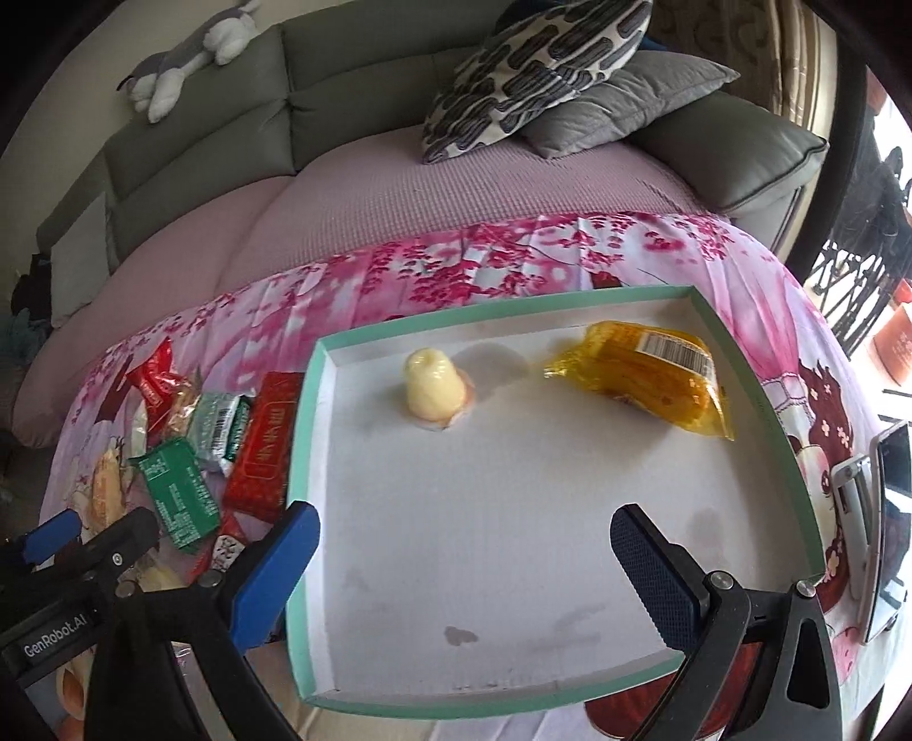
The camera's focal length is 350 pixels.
lens-to-pale jelly cup at pixel (434, 388) distance ... 19.9 cm
lens-to-yellow wrapped snack at pixel (650, 377) distance ... 17.3 cm
lens-to-mauve cover at pixel (399, 188) distance ... 39.5 cm
the pale jelly cup at pixel (434, 388) - width ... 4.7 cm
estimated 3D distance, the mauve cover at pixel (399, 188) to the yellow wrapped snack at pixel (650, 377) ... 39.3 cm
